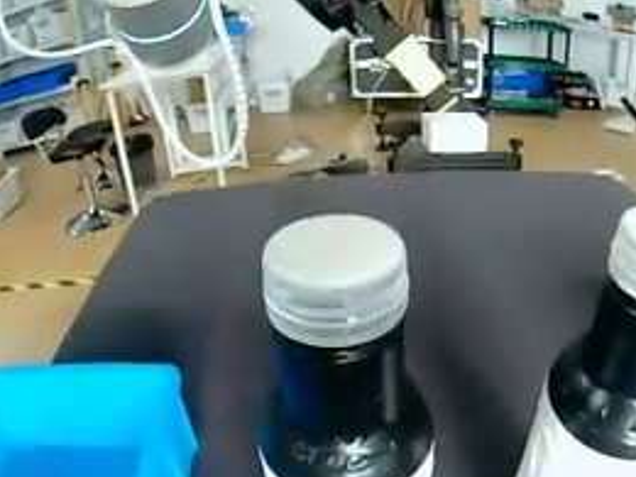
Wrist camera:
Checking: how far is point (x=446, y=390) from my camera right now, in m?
0.35
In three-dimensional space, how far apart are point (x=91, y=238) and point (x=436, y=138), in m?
1.76
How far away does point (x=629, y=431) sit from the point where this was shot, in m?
0.15
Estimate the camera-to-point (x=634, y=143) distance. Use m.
3.19
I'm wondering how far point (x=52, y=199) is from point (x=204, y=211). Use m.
2.75
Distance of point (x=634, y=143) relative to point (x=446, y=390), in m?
3.67
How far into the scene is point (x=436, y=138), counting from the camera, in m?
2.52
